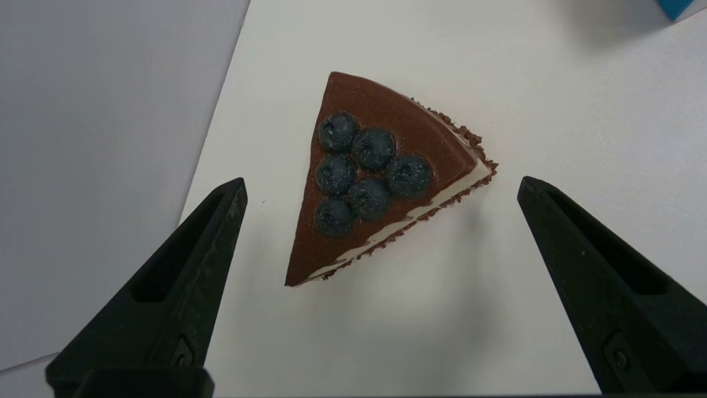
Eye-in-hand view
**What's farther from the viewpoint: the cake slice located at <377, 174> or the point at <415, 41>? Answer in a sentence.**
The more distant is the point at <415, 41>.

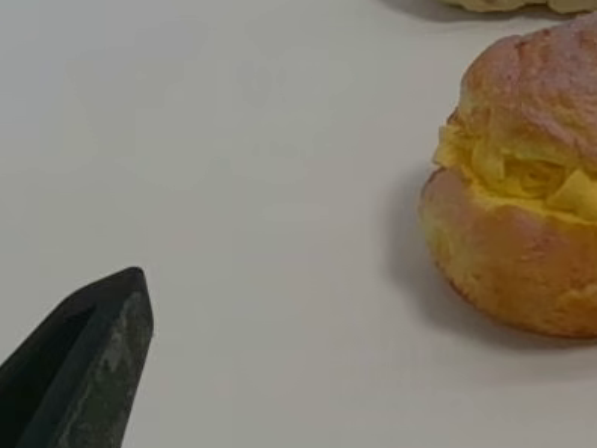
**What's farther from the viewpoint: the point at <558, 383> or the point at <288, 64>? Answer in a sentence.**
The more distant is the point at <288, 64>.

